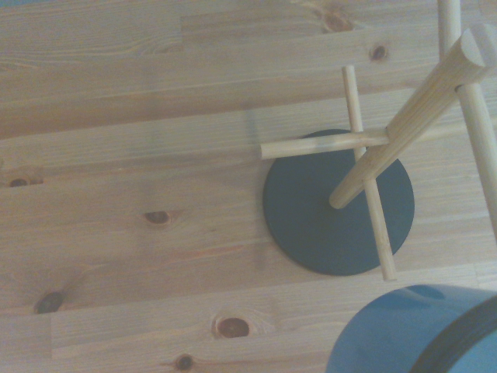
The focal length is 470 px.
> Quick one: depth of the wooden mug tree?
About 0.464 meters
